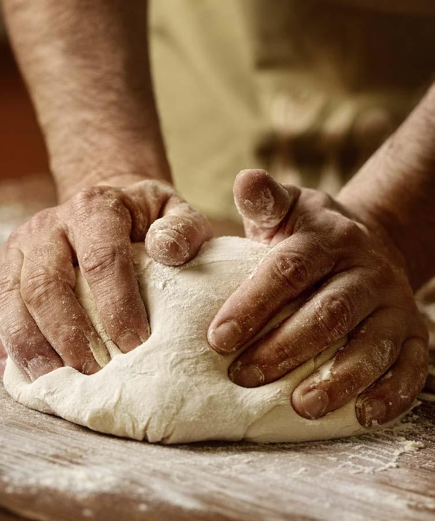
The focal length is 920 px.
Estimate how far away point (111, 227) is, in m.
0.633
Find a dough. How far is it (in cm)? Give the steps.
Position in the image: (180, 367)
Edges: (7, 364), (353, 402)
Apparent size = √((353 - 7)² + (402 - 364)²) = 348 px
Physical size ≈ 22.5 cm
Depth = focal length × physical size / apparent size = 920 × 22.5 / 348 = 59.5 cm
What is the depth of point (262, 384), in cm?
60.2
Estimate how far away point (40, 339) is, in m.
0.617
